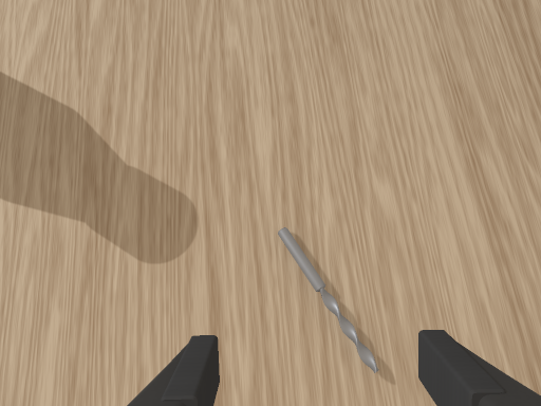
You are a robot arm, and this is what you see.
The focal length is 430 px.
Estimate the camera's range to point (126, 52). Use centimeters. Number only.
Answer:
24.0
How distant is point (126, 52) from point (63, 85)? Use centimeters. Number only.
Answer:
3.8
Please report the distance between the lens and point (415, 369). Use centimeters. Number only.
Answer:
17.3
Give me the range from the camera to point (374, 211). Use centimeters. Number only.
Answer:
19.7
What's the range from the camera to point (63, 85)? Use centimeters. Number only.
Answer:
23.6
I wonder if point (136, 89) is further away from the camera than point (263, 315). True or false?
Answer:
True.
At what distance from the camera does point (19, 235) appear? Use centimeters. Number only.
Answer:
20.9
